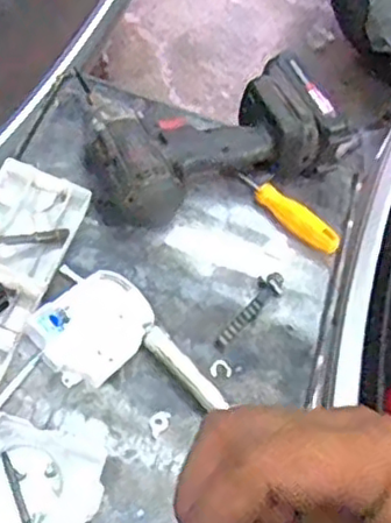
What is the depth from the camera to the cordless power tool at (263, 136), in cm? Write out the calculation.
Edge pixels: (85, 156), (356, 133)
Real size across the view ≈ 26.3 cm
Size in pixels = √((356 - 85)² + (156 - 133)²) = 272 px
Focal length ≈ 720 px
Depth = focal length × real size / size in pixels = 720 × 26.3 / 272 = 69.6 cm
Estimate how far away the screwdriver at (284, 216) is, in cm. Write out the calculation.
Edge pixels: (237, 174), (337, 249)
Real size across the view ≈ 11.9 cm
Size in pixels = √((337 - 237)² + (249 - 174)²) = 125 px
Depth = focal length × real size / size in pixels = 720 × 11.9 / 125 = 68.5 cm
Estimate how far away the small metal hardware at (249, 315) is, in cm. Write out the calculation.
Edge pixels: (215, 341), (282, 276)
Real size across the view ≈ 8.1 cm
Size in pixels = √((282 - 215)² + (341 - 276)²) = 93 px
Depth = focal length × real size / size in pixels = 720 × 8.1 / 93 = 62.7 cm
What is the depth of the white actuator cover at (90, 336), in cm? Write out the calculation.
Edge pixels: (48, 363), (139, 290)
Real size across the view ≈ 9.6 cm
Size in pixels = √((139 - 48)² + (363 - 290)²) = 117 px
Depth = focal length × real size / size in pixels = 720 × 9.6 / 117 = 59.1 cm
